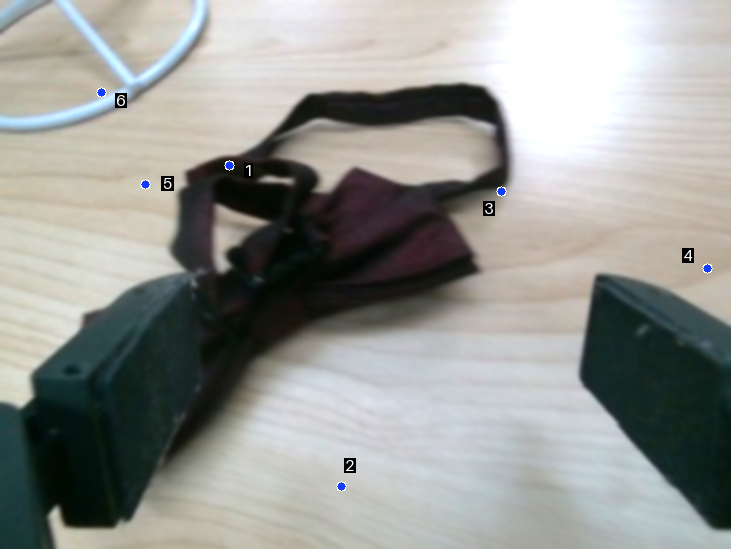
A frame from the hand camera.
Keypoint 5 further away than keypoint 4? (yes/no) yes
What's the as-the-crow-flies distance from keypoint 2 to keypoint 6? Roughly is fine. around 21cm
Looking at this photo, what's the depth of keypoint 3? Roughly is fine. around 18cm
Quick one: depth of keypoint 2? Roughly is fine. around 13cm
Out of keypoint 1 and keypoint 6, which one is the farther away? keypoint 6
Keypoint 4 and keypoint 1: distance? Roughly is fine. around 15cm
